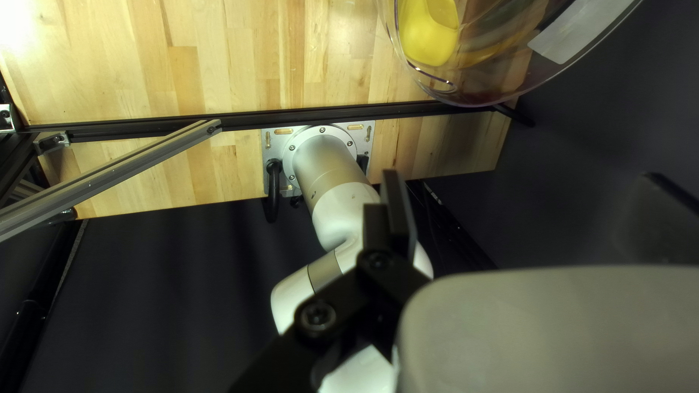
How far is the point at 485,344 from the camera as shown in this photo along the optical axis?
0.065 meters

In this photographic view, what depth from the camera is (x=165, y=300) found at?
0.721 metres

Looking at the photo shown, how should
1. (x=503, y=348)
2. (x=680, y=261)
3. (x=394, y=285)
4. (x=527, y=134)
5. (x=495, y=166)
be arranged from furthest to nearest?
(x=495, y=166) > (x=527, y=134) > (x=680, y=261) > (x=394, y=285) > (x=503, y=348)

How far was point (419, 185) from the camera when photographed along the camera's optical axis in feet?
3.336

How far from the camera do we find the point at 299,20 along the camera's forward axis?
51.9 centimetres

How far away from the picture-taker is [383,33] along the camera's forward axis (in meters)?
0.566

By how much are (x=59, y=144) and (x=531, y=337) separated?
58.1 centimetres

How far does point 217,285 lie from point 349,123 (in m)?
0.411

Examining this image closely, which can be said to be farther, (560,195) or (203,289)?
(203,289)

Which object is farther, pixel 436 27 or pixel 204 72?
pixel 204 72

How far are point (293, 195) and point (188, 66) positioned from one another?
0.872ft

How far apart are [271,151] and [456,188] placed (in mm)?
475

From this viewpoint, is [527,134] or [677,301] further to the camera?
[527,134]

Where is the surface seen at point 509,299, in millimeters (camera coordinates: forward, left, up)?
(72, -30, -20)

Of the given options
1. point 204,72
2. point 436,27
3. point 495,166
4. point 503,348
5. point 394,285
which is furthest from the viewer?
point 495,166

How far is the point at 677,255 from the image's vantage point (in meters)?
0.115

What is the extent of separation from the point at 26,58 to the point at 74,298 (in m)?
0.459

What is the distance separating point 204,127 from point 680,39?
0.615m

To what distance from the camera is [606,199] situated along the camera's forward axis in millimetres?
583

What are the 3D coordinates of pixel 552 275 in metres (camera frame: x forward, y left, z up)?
(0.077, -0.041, -0.016)

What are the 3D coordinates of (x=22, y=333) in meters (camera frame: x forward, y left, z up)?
(0.630, 0.528, -0.227)

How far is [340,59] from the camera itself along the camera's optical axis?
56.7 cm

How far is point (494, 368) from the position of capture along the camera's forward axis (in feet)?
0.203
